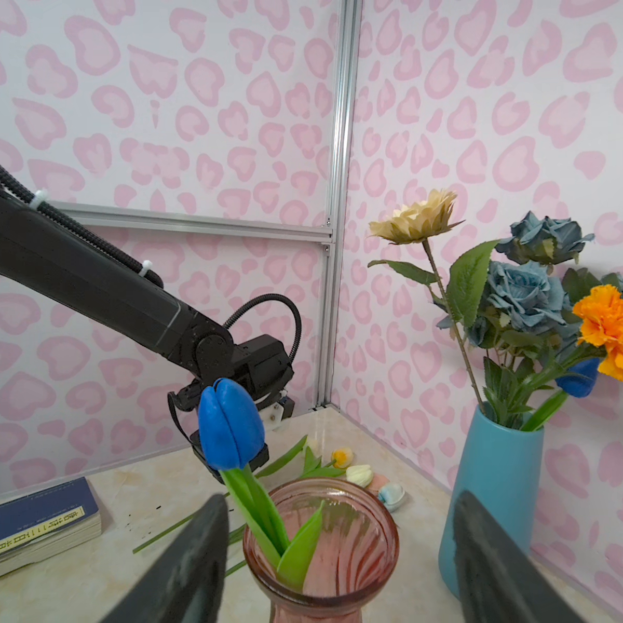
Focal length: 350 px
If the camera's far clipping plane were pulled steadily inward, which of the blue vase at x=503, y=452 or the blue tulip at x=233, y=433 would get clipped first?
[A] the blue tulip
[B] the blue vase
[B]

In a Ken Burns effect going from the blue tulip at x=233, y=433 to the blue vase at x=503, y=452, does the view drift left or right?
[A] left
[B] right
[B]

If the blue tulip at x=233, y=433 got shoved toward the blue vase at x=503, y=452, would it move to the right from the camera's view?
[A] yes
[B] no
[A]

